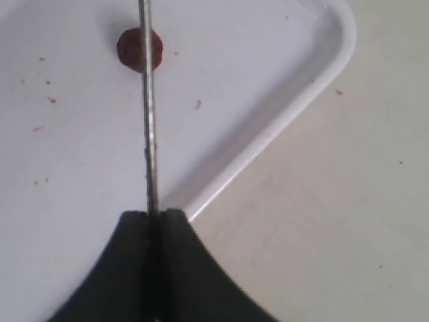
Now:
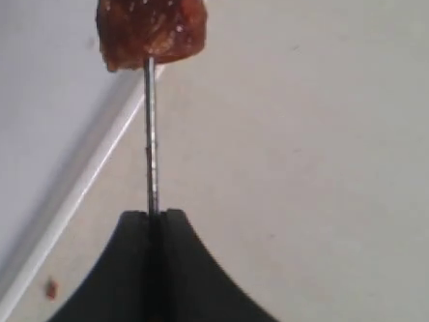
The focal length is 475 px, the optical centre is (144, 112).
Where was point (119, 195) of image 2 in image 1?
hidden
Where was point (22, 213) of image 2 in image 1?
[100, 253]
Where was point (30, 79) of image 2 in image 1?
[134, 127]
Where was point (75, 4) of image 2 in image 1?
[191, 67]
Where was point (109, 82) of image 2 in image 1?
[210, 148]
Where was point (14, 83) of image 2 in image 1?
[117, 127]
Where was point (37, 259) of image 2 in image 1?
hidden
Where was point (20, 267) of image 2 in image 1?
hidden
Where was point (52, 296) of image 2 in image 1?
out of view
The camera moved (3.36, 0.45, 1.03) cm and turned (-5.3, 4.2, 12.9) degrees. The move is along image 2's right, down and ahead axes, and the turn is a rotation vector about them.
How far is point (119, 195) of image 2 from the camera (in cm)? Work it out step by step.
Same point in image 1: hidden, so can't triangulate
Depth by eye ≈ 22.4 cm
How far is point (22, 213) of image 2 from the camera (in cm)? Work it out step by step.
Same point in image 1: (100, 253)
Lens distortion: small
With the camera's turn undone = (100, 253) rotated by (5.3, -4.2, -12.9) degrees = (94, 217)
Shift in x = 94 − 22 = 72 px
Pixels from centre = 94 − 144 = -50 px
Depth = (focal length × move right − pixels from centre × move ahead) / shift = (475 × 3.36 − (-50) × 1.03) / 72 = (1596 − (-51.5)) / 72 = 1647.5 / 72 = 22.9 cm
